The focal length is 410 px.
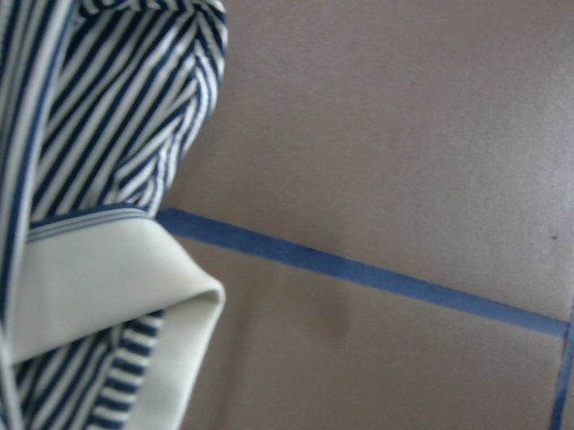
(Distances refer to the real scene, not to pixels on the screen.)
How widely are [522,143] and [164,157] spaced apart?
206 millimetres

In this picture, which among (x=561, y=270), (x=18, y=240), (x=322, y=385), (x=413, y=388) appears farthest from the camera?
(x=561, y=270)

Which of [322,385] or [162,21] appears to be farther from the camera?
[322,385]

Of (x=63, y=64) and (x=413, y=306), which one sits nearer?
(x=63, y=64)

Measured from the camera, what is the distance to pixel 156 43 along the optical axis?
0.15m

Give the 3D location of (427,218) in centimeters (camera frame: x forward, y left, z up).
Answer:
(21.4, -7.2, -0.2)

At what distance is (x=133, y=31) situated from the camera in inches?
5.88

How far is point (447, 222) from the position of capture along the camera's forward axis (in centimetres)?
21.9

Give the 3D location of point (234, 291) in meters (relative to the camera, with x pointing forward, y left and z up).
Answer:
(0.171, 0.022, -0.032)

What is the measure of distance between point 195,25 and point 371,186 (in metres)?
0.10

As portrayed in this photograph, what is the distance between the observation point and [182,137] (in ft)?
0.51

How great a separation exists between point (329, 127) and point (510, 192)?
0.402 feet

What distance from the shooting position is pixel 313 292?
0.19m

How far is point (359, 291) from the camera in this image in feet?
0.64

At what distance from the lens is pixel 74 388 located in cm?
14.0

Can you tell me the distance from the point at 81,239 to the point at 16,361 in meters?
0.04

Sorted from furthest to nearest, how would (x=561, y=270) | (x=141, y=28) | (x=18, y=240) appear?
(x=561, y=270)
(x=141, y=28)
(x=18, y=240)

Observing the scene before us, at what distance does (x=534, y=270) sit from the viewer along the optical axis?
0.808 ft

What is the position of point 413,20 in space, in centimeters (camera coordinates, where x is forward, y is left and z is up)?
(21.1, -6.4, 9.9)

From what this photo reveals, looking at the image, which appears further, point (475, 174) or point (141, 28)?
point (475, 174)

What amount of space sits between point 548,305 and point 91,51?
275mm

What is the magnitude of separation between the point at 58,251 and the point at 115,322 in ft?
0.10

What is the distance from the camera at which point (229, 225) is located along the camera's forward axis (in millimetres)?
169
